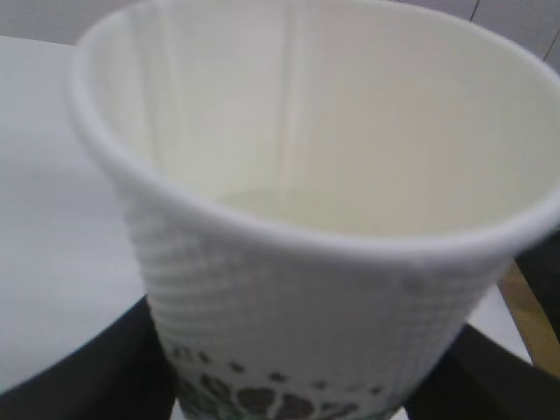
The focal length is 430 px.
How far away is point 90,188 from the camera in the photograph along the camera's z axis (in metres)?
0.24

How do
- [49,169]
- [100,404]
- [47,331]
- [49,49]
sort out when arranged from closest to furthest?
[100,404]
[47,331]
[49,169]
[49,49]

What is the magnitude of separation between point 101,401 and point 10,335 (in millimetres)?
144

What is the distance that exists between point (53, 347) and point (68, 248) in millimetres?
54

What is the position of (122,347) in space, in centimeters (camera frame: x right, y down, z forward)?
(-2.7, 2.5, 7.2)

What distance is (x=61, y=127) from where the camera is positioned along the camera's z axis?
0.28 metres

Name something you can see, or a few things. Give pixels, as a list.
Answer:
- paper cup (307,289)

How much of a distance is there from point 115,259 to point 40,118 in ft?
0.43

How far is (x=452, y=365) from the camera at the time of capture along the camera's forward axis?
0.232 feet

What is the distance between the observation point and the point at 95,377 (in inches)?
2.57

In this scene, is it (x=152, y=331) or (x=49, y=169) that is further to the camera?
(x=49, y=169)

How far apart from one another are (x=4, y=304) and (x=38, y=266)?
23 mm

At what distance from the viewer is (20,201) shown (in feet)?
0.75

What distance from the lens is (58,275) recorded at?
201 mm

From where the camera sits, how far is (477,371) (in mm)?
66

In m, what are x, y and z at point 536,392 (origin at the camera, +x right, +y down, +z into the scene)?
(0.037, 0.028, 0.063)

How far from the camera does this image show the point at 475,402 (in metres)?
0.07

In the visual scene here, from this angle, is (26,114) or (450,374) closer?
(450,374)
